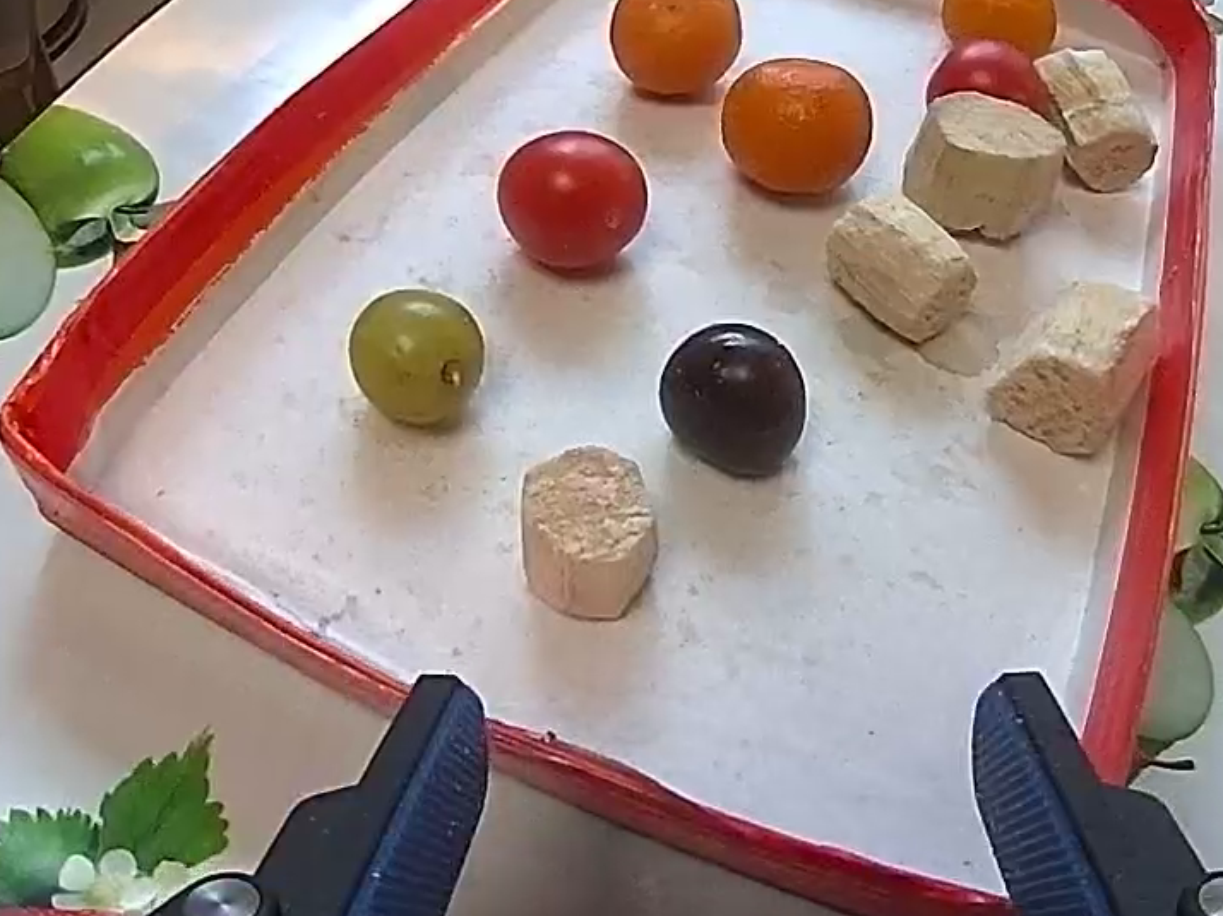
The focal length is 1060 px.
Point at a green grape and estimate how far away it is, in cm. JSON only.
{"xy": [413, 339], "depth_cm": 19.1}
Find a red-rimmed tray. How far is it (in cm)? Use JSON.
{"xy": [374, 130], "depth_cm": 25.5}
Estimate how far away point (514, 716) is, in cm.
17.2
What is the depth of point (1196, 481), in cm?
21.6
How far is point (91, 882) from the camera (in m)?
0.139
